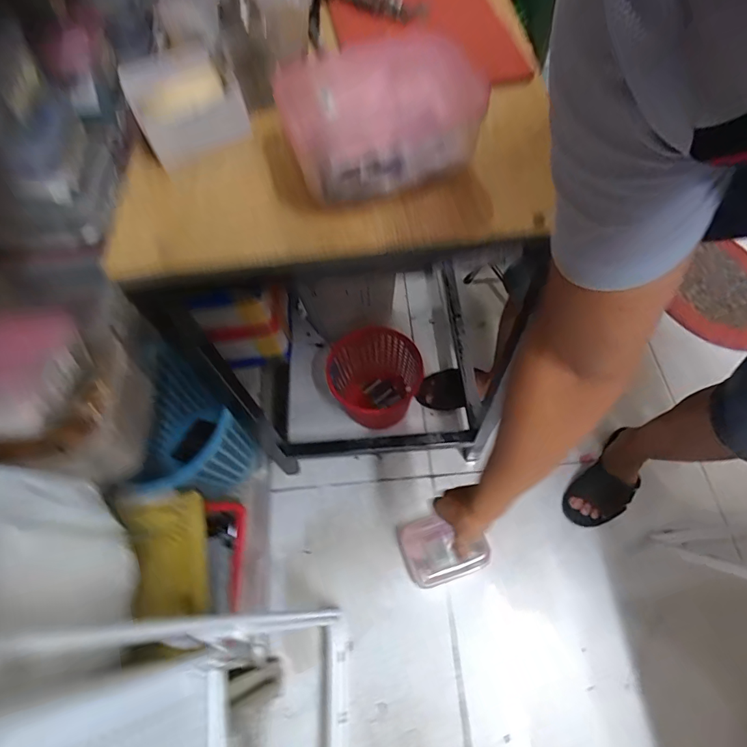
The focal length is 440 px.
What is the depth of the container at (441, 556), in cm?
90.0
